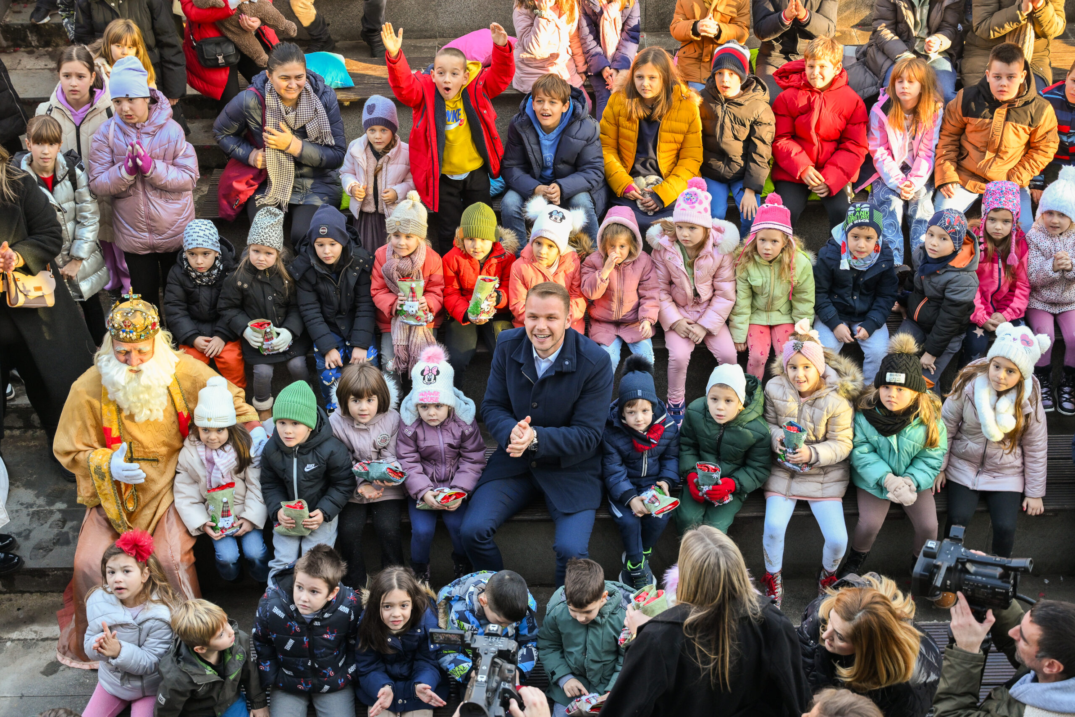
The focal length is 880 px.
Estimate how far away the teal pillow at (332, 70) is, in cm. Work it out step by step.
Edge pixels: (304, 54), (354, 85)
True span ≈ 44.0 cm
Span in the image = √((354 − 304)² + (85 − 54)²) = 59 px
Distance from the camera = focal length × true span / span in the image = 880 × 44.0 / 59 = 656.3 cm
